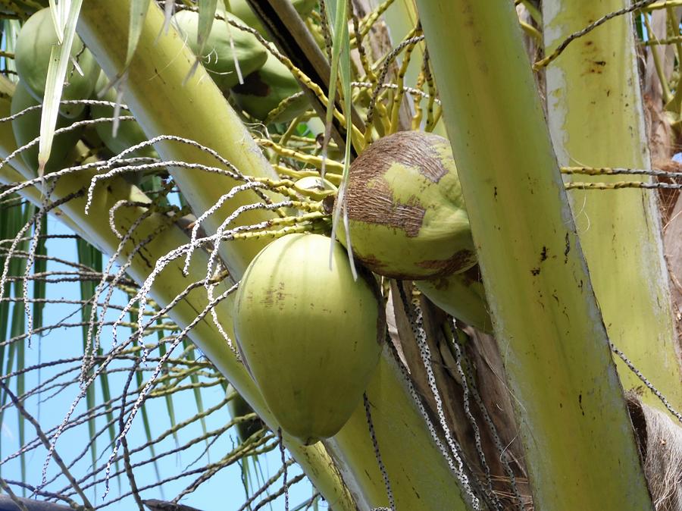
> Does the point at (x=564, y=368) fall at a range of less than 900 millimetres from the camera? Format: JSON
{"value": false}
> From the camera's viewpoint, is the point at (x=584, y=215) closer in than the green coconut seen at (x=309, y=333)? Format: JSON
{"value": false}
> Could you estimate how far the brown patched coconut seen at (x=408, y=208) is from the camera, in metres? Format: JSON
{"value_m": 1.584}
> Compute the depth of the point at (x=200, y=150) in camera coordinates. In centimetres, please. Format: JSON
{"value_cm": 176.7}
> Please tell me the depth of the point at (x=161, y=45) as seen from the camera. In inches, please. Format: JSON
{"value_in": 68.8}
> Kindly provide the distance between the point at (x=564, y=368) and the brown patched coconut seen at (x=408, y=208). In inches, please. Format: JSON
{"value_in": 10.3}
